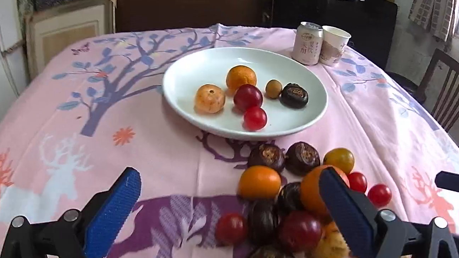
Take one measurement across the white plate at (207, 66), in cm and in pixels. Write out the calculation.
Real span ≈ 24.0 cm
Edge pixels: (162, 85), (327, 102)
Apparent span = √((327 − 162)² + (102 − 85)²) = 166 px
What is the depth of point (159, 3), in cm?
102.4
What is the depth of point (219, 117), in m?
0.29
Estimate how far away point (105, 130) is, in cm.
26.7
